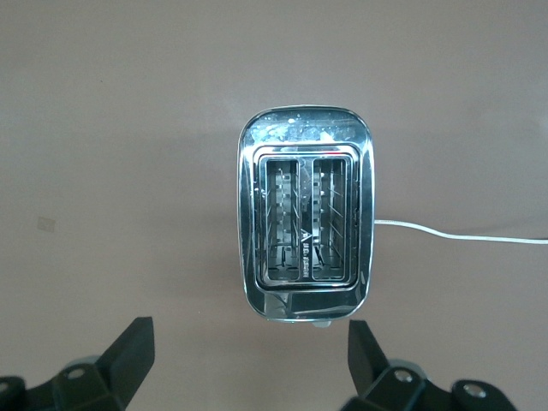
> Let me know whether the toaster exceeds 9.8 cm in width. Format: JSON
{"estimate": true}
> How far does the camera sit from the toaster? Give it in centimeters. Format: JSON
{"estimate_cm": 37.6}
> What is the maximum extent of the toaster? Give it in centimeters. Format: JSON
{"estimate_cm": 24.7}
